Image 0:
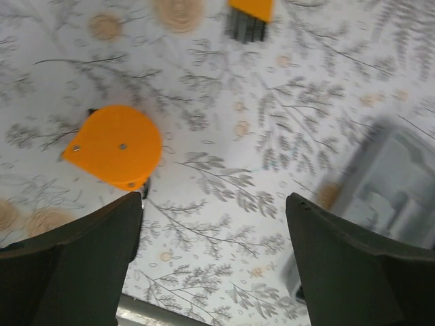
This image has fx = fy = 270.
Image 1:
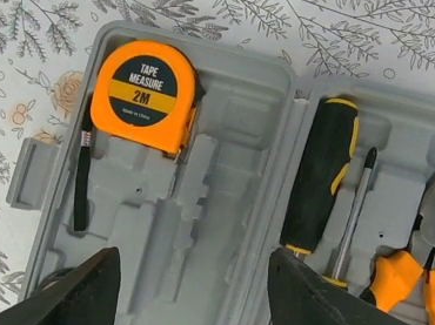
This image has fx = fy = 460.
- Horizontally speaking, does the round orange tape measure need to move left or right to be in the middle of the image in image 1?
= right
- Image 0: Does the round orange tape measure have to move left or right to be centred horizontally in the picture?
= right
